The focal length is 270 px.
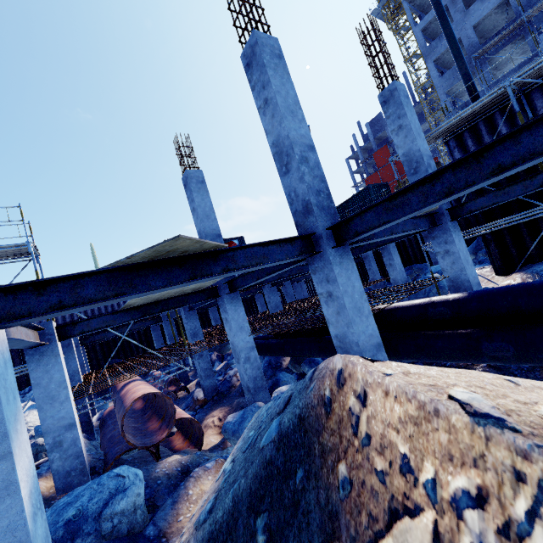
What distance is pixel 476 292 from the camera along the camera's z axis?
540 cm

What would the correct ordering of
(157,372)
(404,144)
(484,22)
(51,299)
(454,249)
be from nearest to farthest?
(51,299) < (454,249) < (404,144) < (157,372) < (484,22)

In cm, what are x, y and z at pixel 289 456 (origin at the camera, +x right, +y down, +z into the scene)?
(7, 76, 111)

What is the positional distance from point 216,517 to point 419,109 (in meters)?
72.7

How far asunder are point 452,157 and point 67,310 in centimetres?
1369

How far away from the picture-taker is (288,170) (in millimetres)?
5285

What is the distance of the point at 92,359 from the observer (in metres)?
22.6

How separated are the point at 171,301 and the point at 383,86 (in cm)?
936

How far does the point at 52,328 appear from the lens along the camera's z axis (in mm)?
6500

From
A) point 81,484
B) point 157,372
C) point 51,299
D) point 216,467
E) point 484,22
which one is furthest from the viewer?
point 484,22

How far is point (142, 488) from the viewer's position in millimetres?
4676

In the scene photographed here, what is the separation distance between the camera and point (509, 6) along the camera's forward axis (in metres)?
27.2

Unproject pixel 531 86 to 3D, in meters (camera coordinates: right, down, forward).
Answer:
(8.53, -6.08, 8.91)

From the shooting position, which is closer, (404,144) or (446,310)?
(446,310)

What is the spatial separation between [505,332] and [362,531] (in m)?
5.53

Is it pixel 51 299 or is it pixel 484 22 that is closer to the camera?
pixel 51 299

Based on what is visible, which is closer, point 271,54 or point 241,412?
point 271,54

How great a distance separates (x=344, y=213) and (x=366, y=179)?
4322 cm

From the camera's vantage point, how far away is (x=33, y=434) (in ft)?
41.8

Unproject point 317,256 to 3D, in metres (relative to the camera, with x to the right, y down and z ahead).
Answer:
(0.87, -0.28, 5.11)

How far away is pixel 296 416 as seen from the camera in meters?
1.16

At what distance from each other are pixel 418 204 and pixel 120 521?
643 cm

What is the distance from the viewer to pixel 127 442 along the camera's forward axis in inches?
256
